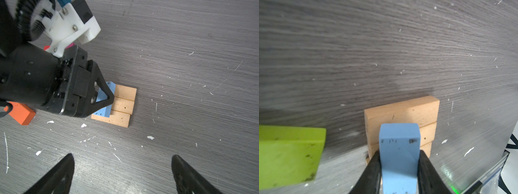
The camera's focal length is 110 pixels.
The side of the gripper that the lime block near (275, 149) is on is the left.
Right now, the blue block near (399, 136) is 32 millimeters from the gripper tips.
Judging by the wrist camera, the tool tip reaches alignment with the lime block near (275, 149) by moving up.
